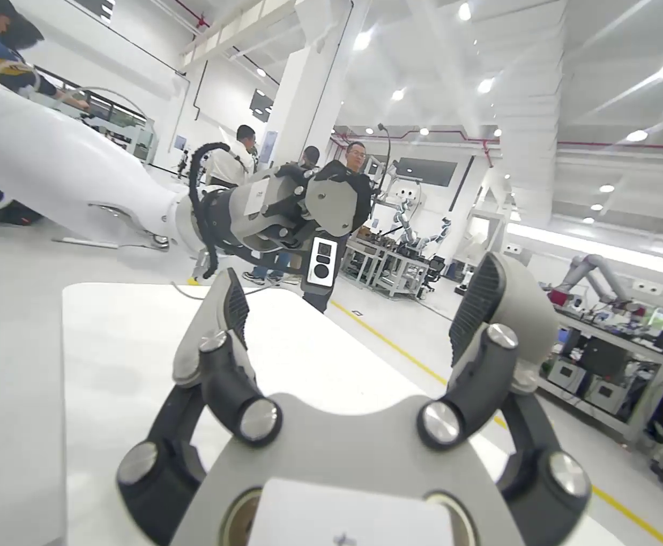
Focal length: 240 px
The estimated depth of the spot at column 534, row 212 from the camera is 17.4 feet.
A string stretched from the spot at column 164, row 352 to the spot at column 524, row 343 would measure 1.8 feet.
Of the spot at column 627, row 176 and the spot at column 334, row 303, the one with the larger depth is the spot at column 627, row 176.
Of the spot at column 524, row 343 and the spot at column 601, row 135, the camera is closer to the spot at column 524, row 343.
